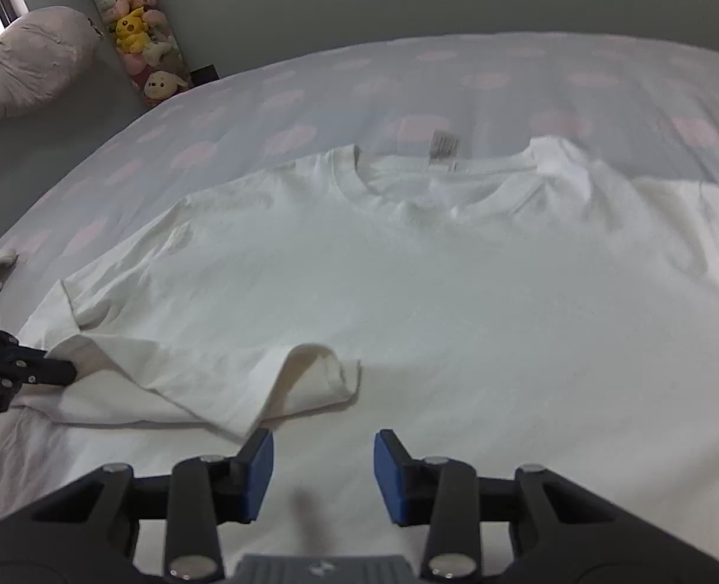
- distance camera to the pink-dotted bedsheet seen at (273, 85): 71 cm
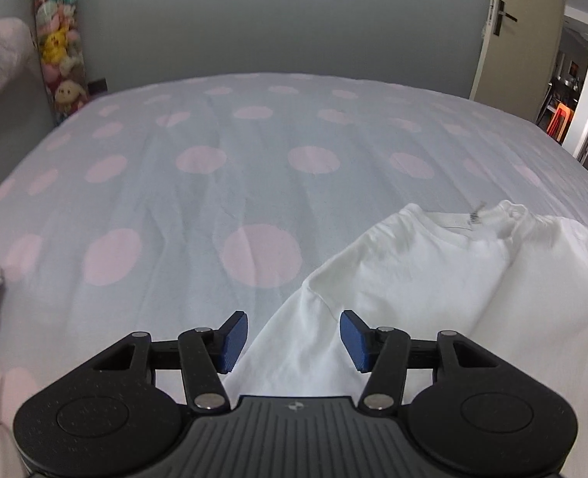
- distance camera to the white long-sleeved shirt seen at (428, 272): 24 cm
